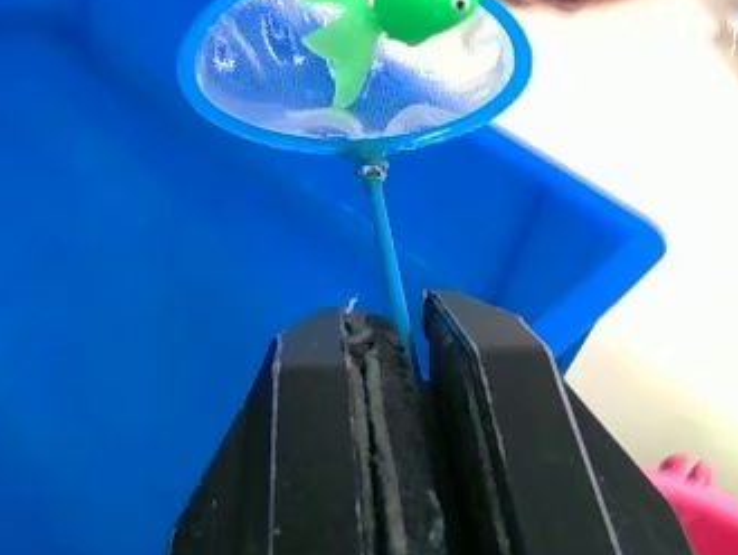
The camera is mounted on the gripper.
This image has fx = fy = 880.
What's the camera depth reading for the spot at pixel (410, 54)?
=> Somewhere near 185 millimetres.
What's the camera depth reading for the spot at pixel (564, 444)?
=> Somewhere near 65 millimetres.
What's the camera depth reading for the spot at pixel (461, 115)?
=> Somewhere near 172 millimetres.
